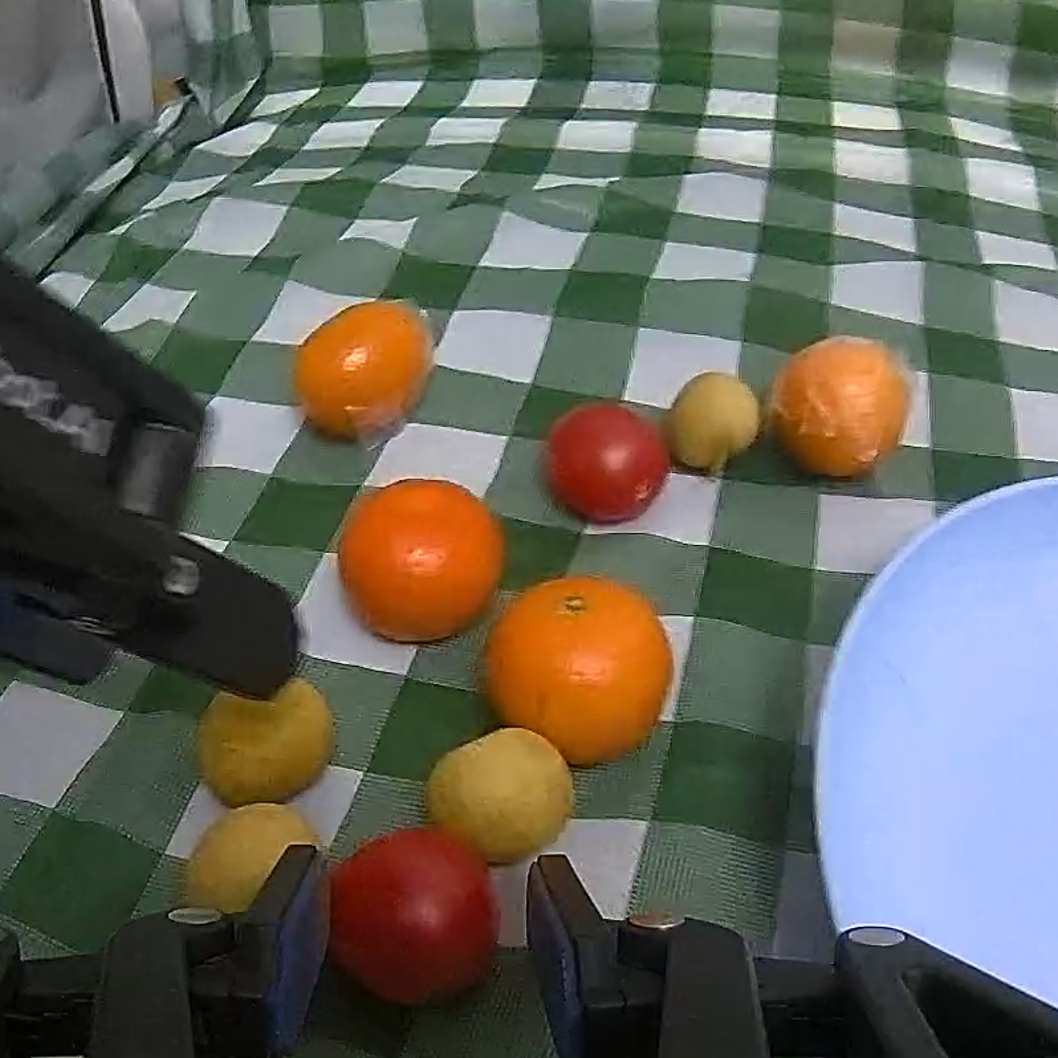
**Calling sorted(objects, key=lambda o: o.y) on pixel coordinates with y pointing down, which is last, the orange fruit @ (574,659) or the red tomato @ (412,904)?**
the red tomato

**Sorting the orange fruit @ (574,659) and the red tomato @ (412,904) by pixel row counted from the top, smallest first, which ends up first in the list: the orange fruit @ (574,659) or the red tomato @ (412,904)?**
the orange fruit

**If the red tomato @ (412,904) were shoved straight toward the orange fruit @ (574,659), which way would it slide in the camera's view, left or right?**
right

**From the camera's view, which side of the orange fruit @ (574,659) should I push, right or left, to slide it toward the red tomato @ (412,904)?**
right

